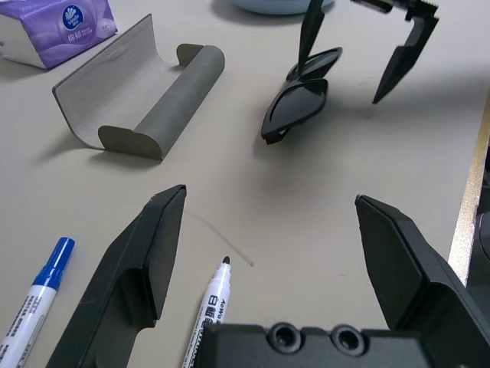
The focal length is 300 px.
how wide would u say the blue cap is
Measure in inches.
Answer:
0.5 inches
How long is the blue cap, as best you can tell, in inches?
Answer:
1.2 inches
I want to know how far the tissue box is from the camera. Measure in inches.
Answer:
13.5 inches
